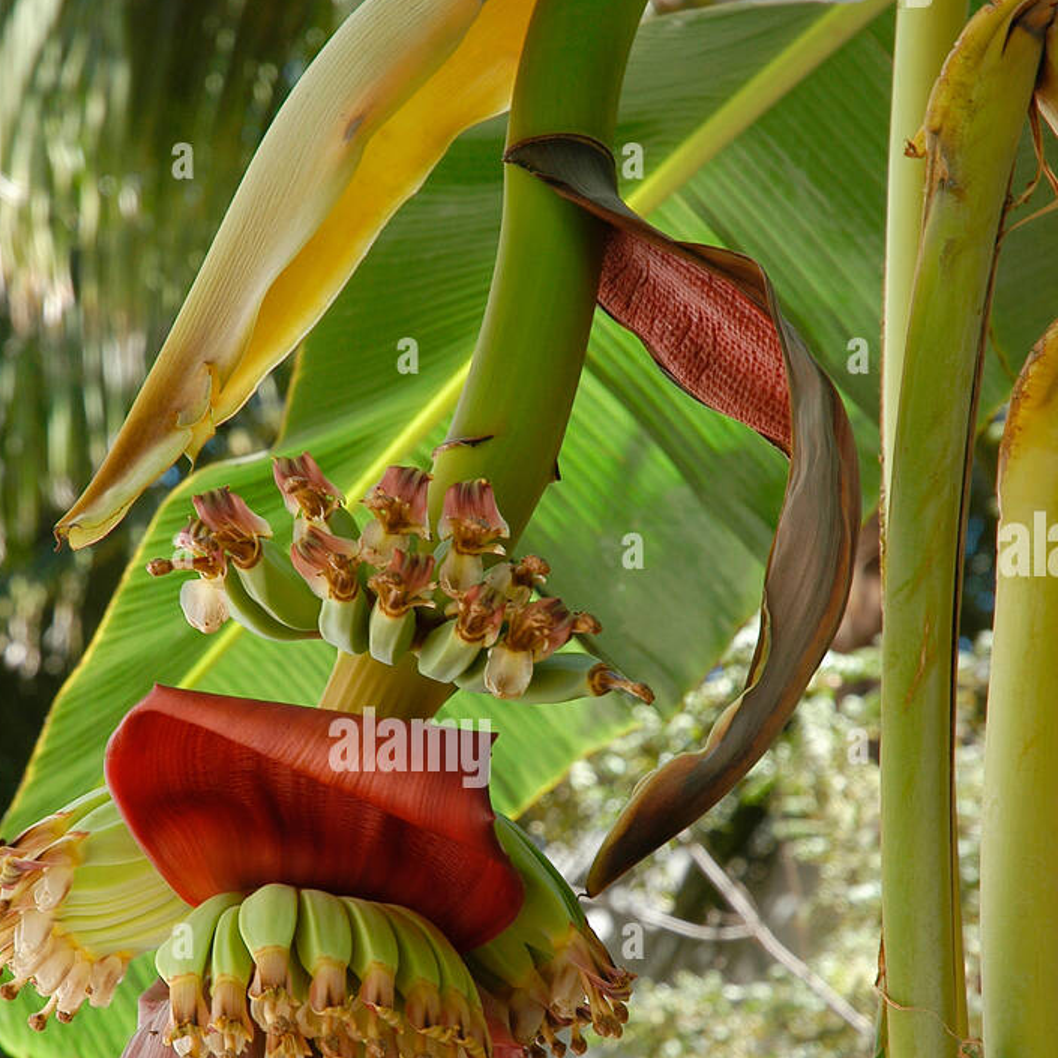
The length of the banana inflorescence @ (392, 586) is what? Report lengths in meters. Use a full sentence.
Measured end to end, the banana inflorescence @ (392, 586) is approximately 0.192 metres.

